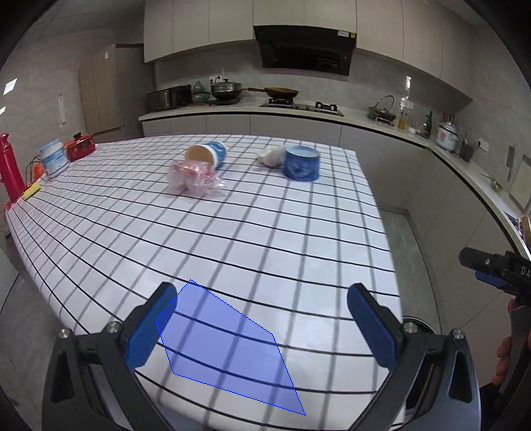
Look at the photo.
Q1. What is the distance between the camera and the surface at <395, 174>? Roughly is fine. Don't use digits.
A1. one hundred fifty centimetres

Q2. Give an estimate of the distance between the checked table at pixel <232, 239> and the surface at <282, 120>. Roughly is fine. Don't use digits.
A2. one hundred fifty-five centimetres

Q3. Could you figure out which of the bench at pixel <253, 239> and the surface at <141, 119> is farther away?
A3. the surface at <141, 119>

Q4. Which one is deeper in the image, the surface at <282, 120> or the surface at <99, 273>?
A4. the surface at <282, 120>

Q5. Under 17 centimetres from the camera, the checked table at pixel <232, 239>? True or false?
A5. false

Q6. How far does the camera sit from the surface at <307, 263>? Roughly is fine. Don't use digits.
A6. twenty-four centimetres

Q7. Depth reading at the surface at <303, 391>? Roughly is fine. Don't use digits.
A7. thirteen centimetres

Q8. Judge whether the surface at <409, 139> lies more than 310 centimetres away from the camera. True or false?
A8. false

